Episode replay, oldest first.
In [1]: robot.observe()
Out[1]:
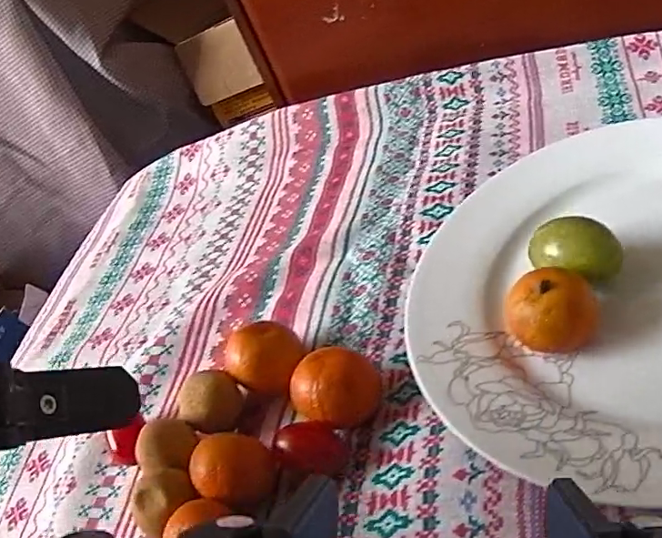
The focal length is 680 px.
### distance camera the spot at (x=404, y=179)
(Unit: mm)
The depth is 367 millimetres.

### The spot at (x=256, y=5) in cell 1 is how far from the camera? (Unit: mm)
I'd estimate 437 millimetres.

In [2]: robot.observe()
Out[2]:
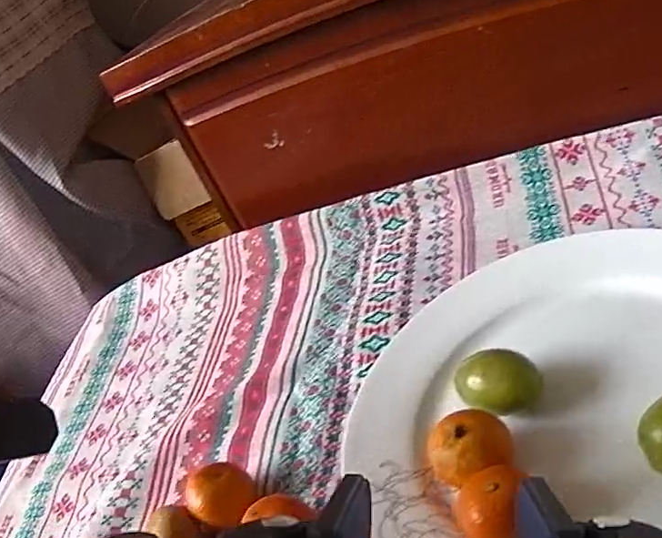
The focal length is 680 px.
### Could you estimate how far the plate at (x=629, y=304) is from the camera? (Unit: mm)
283 millimetres.

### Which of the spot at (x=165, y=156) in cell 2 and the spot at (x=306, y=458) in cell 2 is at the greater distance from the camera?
Looks like the spot at (x=165, y=156) in cell 2.

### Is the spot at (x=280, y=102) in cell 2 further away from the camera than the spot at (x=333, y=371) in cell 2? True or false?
True

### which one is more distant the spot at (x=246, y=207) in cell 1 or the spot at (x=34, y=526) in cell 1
The spot at (x=246, y=207) in cell 1 is more distant.

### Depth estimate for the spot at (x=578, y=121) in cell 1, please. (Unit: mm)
About 343 millimetres from the camera.

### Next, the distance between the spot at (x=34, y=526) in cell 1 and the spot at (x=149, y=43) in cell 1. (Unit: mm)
Looks like 490 millimetres.

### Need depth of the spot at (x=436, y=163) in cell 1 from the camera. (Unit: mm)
The depth is 359 millimetres.

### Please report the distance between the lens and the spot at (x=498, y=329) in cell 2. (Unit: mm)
That's 308 millimetres.

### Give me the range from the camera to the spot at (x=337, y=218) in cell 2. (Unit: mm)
It's about 442 millimetres away.

